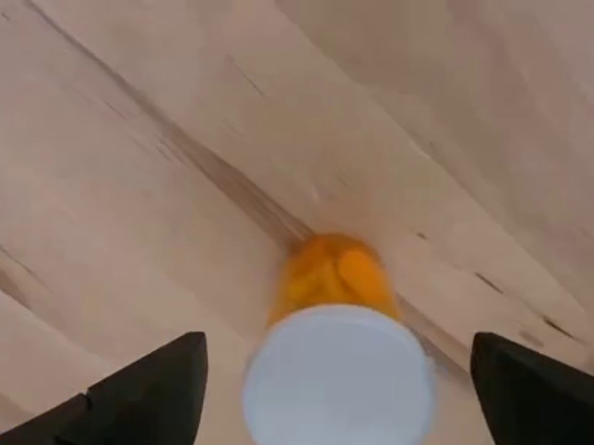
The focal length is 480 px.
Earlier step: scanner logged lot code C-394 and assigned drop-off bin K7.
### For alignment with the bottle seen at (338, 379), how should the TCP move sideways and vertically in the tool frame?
Shift it 0.2 cm to the left and 0.7 cm down.

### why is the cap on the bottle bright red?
The cap isn't red, it's white.

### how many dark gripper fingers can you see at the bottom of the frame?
Two

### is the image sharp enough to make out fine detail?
No, the whole image is soft and blurry.

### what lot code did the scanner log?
The scanner logged lot code C-394.

